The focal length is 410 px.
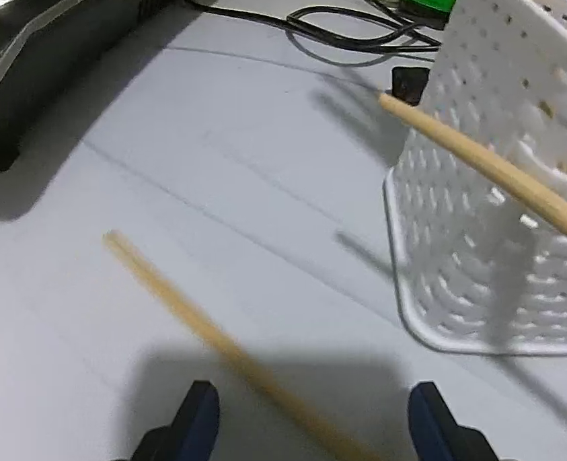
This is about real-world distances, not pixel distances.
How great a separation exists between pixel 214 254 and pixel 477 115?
4.26 inches

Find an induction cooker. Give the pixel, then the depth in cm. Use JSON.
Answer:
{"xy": [1, 48], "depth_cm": 12.6}

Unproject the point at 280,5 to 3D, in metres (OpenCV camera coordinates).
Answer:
(-0.006, -0.226, 0.371)

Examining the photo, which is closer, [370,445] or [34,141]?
[370,445]

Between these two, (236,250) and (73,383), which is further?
(236,250)

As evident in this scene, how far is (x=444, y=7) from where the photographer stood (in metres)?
0.362

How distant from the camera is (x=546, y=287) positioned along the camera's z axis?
0.104m

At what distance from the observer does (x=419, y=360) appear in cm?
13.8

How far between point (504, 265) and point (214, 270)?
10.4 centimetres

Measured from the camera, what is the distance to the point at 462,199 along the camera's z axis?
0.113 m

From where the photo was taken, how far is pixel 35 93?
0.184m

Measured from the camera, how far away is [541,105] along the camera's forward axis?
0.250 feet

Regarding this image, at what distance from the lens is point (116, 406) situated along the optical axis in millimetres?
118

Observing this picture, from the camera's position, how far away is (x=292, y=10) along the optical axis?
1.192ft

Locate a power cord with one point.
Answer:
(350,27)

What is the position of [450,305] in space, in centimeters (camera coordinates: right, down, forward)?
(5.5, 2.4, 12.6)

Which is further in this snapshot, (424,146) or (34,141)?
(34,141)

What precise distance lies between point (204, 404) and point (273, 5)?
0.380 m
